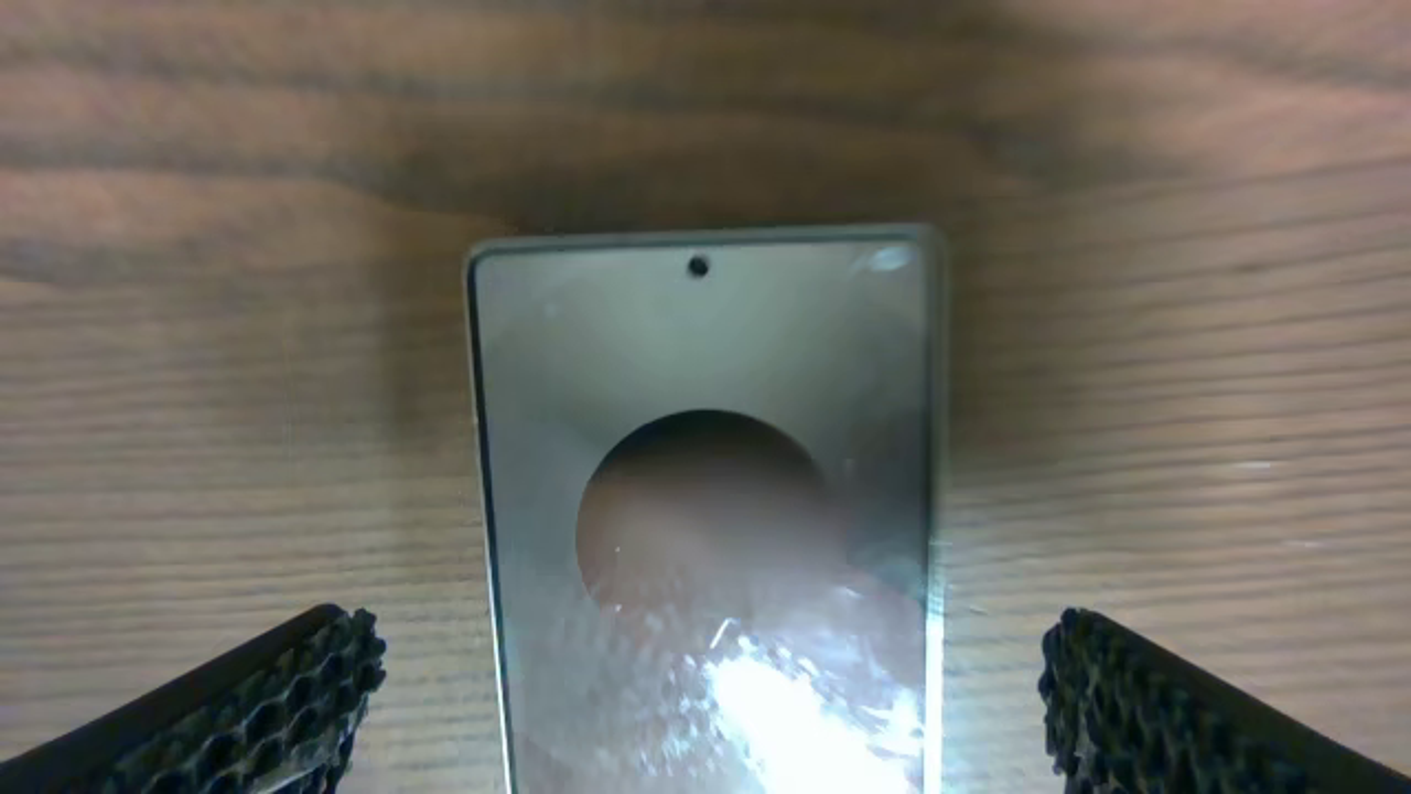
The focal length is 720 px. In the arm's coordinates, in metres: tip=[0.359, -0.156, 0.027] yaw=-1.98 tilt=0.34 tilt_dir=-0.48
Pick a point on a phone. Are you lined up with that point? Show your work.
Phone: at (706, 486)
Going straight down, the gripper lands at: (701, 586)
Error right in the picture ≈ 0.001 m
Error up in the picture ≈ 0.017 m
Picture right, in the arm's axes = (cos(yaw), sin(yaw)) = (cos(-1.98), sin(-1.98)) = (-0.398, -0.917)
Picture up, in the arm's axes = (-sin(yaw), cos(yaw)) = (0.917, -0.398)
Move = error right · picture right + error up · picture up = 0.001 · (-0.398, -0.917) + 0.017 · (0.917, -0.398) = (0.015, -0.008) m
New position = tip + move = (0.359, -0.156) + (0.015, -0.008) = (0.374, -0.164) m
Length of the move = √(0.015² + (-0.008)²) = 0.017 m
Lined up (within 0.02 m)? 0.017 < 0.02, so yes
